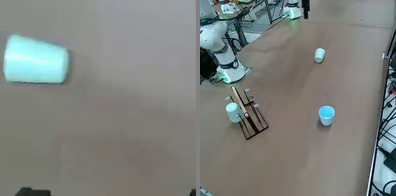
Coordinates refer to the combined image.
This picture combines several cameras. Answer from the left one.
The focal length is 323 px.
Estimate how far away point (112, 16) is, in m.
0.52
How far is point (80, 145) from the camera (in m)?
0.56
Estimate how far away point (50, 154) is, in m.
0.56
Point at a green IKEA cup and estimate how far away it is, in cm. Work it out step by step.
Position in the image: (36, 59)
Edges: (3, 58), (69, 60)
Apparent span = sqrt((69 - 3)^2 + (60 - 58)^2) = 66 px
Physical span: about 9.7 cm
Distance from the camera = focal length * physical span / apparent span = 323 * 9.7 / 66 = 47.5 cm
